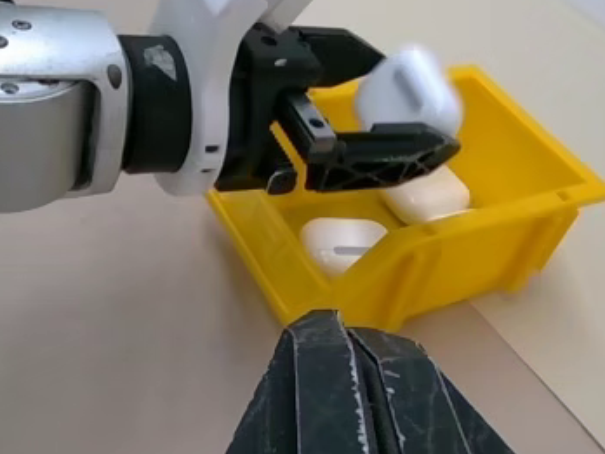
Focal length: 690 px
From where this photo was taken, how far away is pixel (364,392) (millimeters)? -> 71 millimeters
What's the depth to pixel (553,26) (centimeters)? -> 70.3 centimeters
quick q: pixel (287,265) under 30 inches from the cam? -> yes
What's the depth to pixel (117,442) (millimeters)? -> 273 millimeters
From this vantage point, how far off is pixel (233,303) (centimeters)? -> 33.9 centimeters
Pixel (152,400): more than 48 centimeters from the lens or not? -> no
